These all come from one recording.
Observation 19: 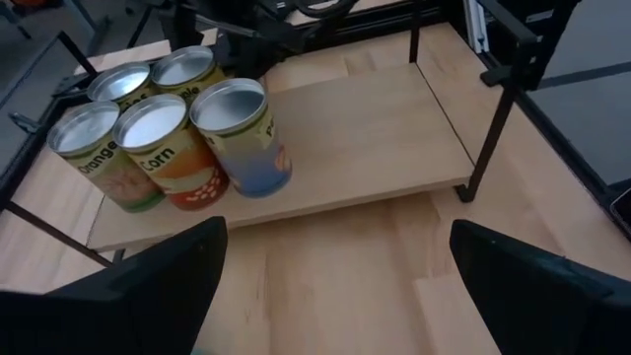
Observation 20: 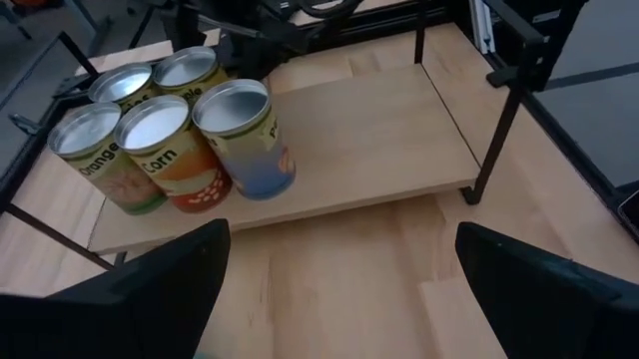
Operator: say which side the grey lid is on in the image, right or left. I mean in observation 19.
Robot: left
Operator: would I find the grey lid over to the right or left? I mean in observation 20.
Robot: left
